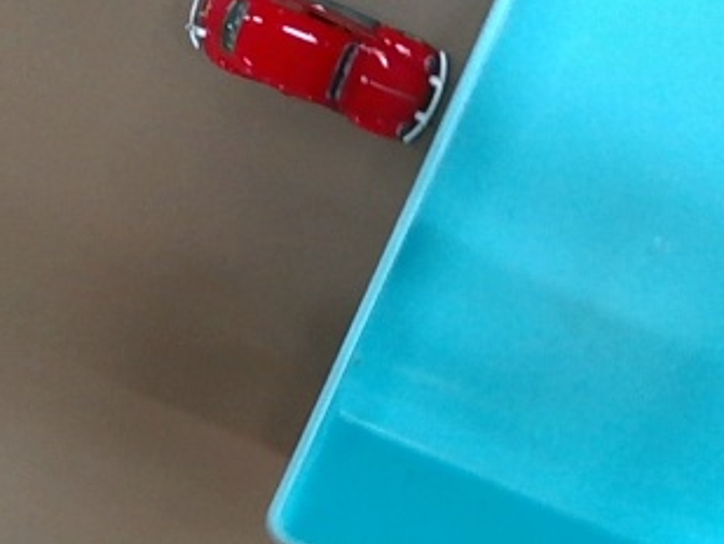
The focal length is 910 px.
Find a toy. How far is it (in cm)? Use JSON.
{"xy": [270, 31], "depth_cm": 38.1}
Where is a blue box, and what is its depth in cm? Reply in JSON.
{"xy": [718, 317], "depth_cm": 42.9}
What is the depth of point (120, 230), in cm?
45.9
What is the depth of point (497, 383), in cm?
45.7
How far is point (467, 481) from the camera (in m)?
0.47
